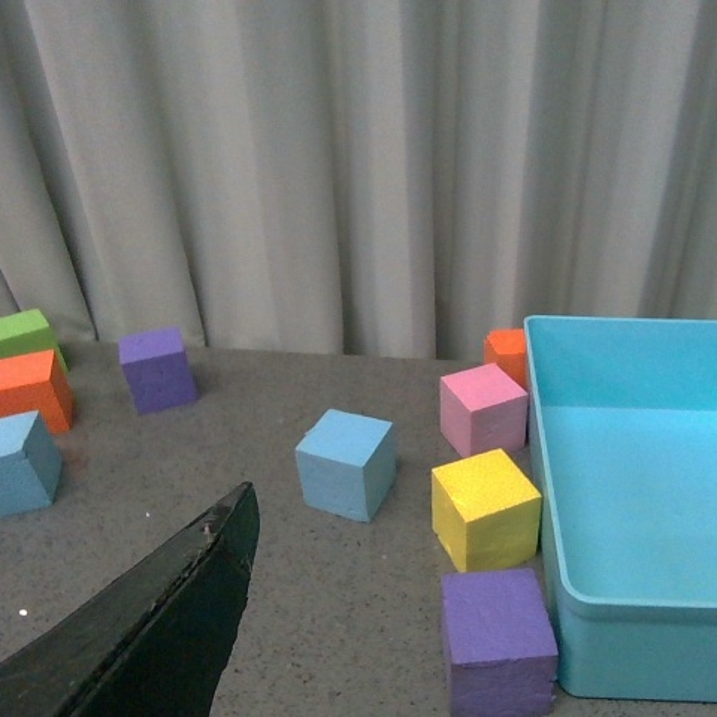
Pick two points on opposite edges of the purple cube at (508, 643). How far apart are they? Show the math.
Physical span: about 6.0 cm
Edge pixels: (443, 649), (555, 639)
Apparent span = sqrt((555 - 443)^2 + (649 - 639)^2) = 112 px
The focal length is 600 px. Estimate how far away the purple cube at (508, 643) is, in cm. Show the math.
Distance = focal length * physical span / apparent span = 600 * 6.0 / 112 = 32.1 cm
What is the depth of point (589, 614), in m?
0.295
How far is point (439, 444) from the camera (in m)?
0.568
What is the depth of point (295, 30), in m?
0.547
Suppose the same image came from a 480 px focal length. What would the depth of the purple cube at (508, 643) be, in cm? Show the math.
Distance = focal length * physical span / apparent span = 480 * 6.0 / 112 = 25.7 cm
